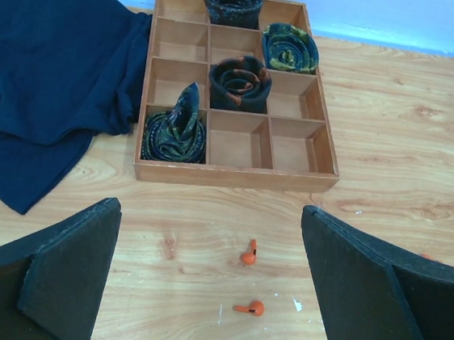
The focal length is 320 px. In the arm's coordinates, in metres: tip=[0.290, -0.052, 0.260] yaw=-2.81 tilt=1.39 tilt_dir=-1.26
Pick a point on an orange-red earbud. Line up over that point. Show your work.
Orange-red earbud: at (256, 308)
Going straight down, the gripper lands at: (180, 292)
Error right in the image ≈ 0.086 m
Error up in the image ≈ -0.016 m
Image right, in the arm's axes = (cos(yaw), sin(yaw)) = (cos(-2.81), sin(-2.81)) = (-0.946, -0.326)
Image up, in the arm's axes = (-sin(yaw), cos(yaw)) = (0.326, -0.946)
Move = error right * image right + error up * image up = 0.086 * (-0.946, -0.326) + (-0.016) * (0.326, -0.946) = (-0.087, -0.013) m
Goal = tip + move = (0.290, -0.052) + (-0.087, -0.013) = (0.203, -0.065) m
Length of the move = sqrt((-0.087)^2 + (-0.013)^2) = 0.088 m
Lined up already (within 0.02 m)? 0.088 >= 0.02, so no
